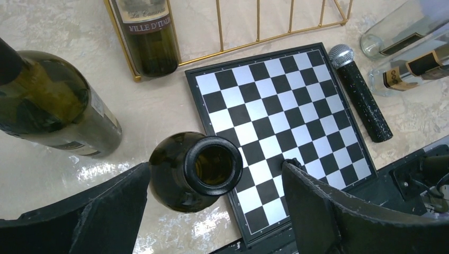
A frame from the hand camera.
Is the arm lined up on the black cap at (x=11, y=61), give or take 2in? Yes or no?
no

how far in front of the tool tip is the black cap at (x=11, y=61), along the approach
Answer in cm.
4.3

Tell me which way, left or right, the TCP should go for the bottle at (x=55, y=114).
left

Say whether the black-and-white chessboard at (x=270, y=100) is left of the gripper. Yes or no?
no

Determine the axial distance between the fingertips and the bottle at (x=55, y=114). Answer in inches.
1.8

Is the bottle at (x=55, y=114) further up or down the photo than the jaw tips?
up

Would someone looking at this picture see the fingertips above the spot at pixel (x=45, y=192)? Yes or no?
yes

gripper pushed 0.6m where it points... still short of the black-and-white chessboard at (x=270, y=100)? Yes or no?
no

